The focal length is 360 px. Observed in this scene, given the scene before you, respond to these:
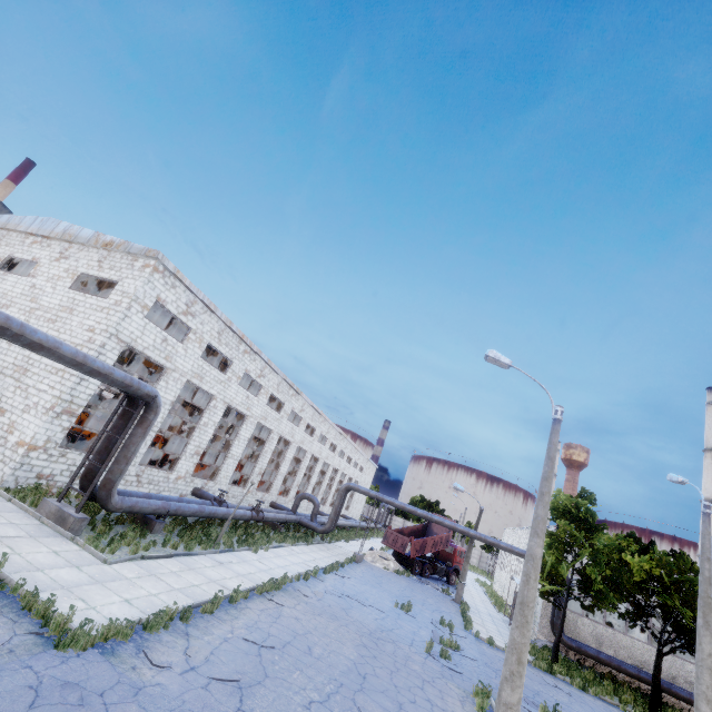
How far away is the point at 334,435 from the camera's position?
45.7 metres

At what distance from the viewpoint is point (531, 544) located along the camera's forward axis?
9.35 meters

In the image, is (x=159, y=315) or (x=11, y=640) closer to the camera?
(x=11, y=640)

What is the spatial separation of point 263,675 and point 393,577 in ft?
72.1

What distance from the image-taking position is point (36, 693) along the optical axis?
559cm

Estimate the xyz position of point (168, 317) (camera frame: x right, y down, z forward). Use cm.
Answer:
(-1459, -299, 2770)

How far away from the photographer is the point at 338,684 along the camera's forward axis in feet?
30.7

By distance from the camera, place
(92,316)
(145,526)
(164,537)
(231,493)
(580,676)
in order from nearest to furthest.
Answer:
1. (145,526)
2. (164,537)
3. (92,316)
4. (580,676)
5. (231,493)

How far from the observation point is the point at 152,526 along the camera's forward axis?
15164 mm

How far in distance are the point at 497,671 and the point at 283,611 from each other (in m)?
10.4

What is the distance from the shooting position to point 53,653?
653cm

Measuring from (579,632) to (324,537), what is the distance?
67.2 ft

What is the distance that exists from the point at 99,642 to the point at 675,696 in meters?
31.3

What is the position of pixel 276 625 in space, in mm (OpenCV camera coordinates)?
(-2524, 8561, 11297)

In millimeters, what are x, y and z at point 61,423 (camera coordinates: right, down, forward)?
(-12386, 2833, 14984)

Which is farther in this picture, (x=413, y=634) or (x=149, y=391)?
(x=413, y=634)

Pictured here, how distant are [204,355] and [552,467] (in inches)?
1134

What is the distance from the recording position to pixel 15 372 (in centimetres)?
1603

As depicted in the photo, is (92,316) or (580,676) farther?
(580,676)

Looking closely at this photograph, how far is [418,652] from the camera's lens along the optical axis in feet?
45.9

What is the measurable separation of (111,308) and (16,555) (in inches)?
418

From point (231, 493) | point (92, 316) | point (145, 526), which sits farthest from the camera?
point (231, 493)

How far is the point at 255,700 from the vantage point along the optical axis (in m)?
7.46
